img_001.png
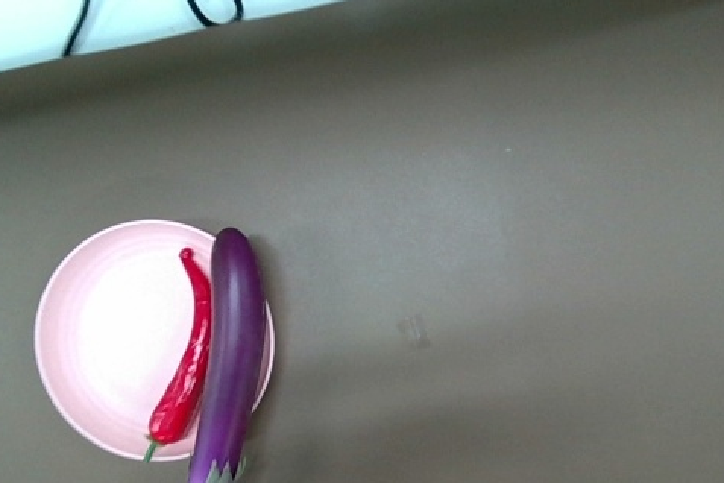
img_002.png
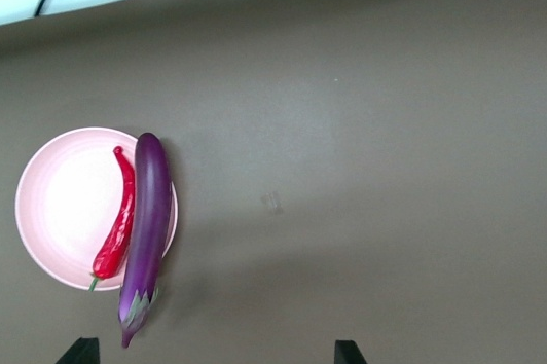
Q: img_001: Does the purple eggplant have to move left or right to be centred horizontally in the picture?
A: right
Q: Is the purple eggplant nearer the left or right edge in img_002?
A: left
